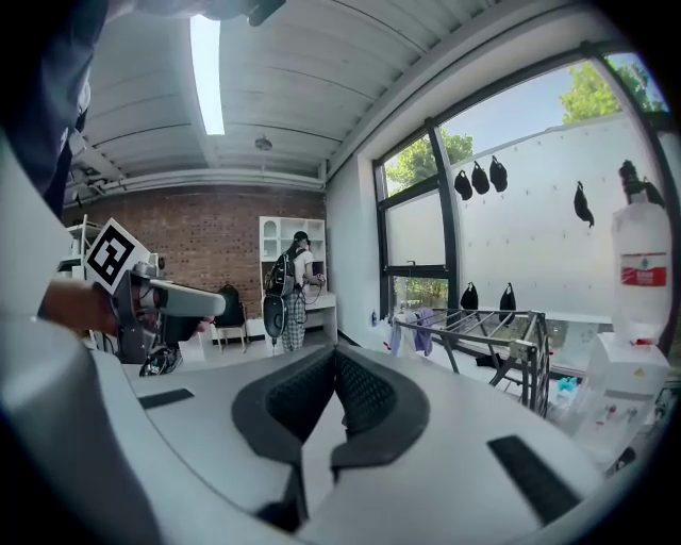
(1) Which is farther out, the surface at (400, 192) or the surface at (237, 202)?
Solution: surface at (237, 202)
(2) What's the distance to the surface at (248, 231) from the camera position? Use feet. Digits only.
Solution: 7.8
(3) Distance, the surface at (400, 192) to the surface at (231, 358)? Use feet. Digits only.
Solution: 9.8
(4) Find the real distance, not the image one, between the surface at (242, 326) and the surface at (346, 290). Use feet. Digits only.
Solution: 5.2
